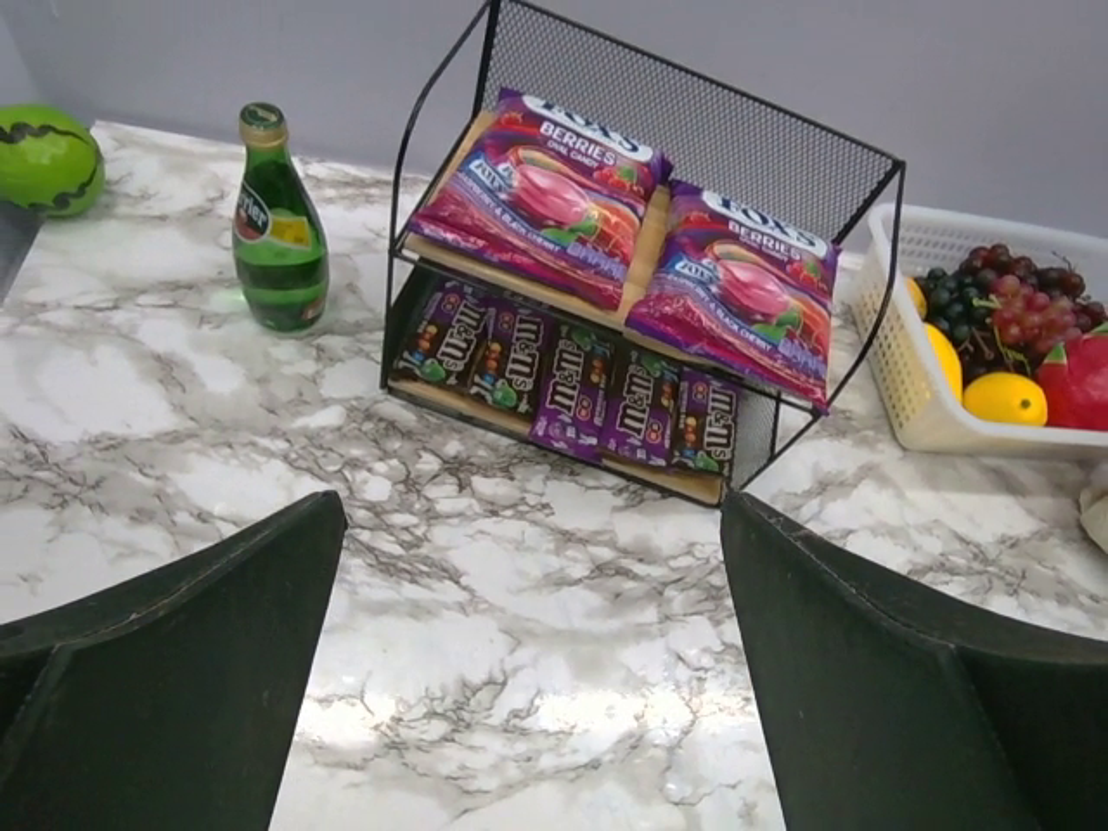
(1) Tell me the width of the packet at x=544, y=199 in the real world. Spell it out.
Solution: Twelve centimetres.
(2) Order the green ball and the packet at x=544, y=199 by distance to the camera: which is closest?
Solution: The packet.
